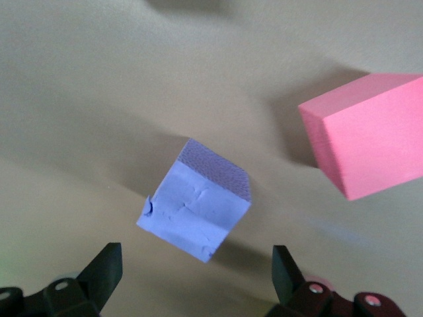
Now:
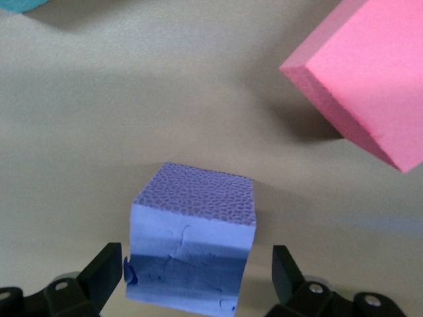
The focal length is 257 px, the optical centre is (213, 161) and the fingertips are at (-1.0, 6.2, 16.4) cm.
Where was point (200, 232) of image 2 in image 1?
[214, 195]
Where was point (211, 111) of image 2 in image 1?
[239, 115]
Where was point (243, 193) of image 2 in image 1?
[243, 180]
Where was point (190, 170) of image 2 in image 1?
[207, 150]
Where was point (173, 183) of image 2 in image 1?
[199, 156]
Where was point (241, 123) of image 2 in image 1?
[256, 132]
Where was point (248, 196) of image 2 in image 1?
[245, 183]
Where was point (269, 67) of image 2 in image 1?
[292, 102]
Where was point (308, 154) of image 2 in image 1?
[292, 170]
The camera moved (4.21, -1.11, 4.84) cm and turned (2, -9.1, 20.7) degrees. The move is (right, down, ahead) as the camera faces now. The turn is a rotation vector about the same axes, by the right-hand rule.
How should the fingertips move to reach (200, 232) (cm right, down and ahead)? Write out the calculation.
Match in image 1: (214, 195)
Lens distortion: small
Corrected for the turn = (214, 195) rotated by (-2, 9.1, -20.7) degrees = (268, 195)
Disparity in x = 268 - 200 = 68 px
Pixels from centre = 268 - 213 = 55 px
Depth = (focal length * move right - pixels from centre * move ahead) / disparity = (257 * 4.21 - 55 * 4.84) / 68 = (1081.97 - 266.2) / 68 = 815.77 / 68 = 12.0 cm
Right of the camera = (x - centre x) * depth / focal length = (200 - 213) * 12.0 / 257 = -0.6 cm
Down from the camera = (y - centre y) * depth / focal length = (232 - 161) * 12.0 / 257 = 3.3 cm
Offset = (right, down, depth) - fingertips = (-0.6, 3.3, 12.0) - (-1.0, 6.2, 16.4) = (0.4, -2.9, -4.4) cm
Would closing now pinch that exact spot? no
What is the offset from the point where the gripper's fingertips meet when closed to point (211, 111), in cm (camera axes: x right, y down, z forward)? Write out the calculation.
Match in image 1: (239, 115)
Lens distortion: small
Corrected for the turn = (239, 115) rotated by (-2, 9.1, -20.7) degrees = (263, 109)
Disparity in x = 263 - 211 = 52 px
Pixels from centre = 263 - 213 = 50 px
Depth = (focal length * move right - pixels from centre * move ahead) / disparity = (257 * 4.21 - 50 * 4.84) / 52 = (1081.97 - 242) / 52 = 839.97 / 52 = 16.2 cm
Right of the camera = (x - centre x) * depth / focal length = (211 - 213) * 16.2 / 257 = -0.1 cm
Down from the camera = (y - centre y) * depth / focal length = (111 - 161) * 16.2 / 257 = -3.2 cm
Offset = (right, down, depth) - fingertips = (-0.1, -3.2, 16.2) - (-1.0, 6.2, 16.4) = (0.9, -9.4, -0.2) cm
Would closing now pinch that exact spot? no
